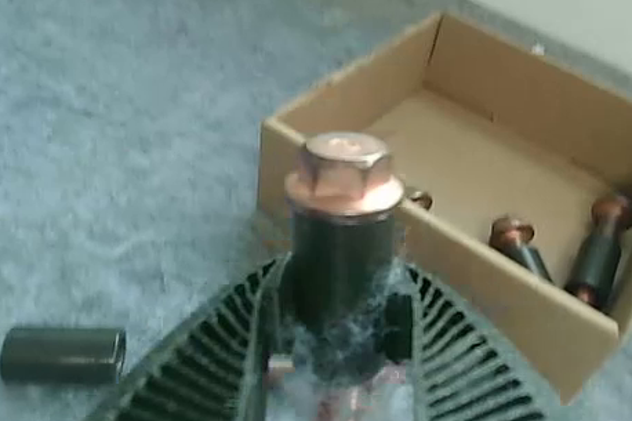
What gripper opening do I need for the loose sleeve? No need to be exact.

2 centimetres

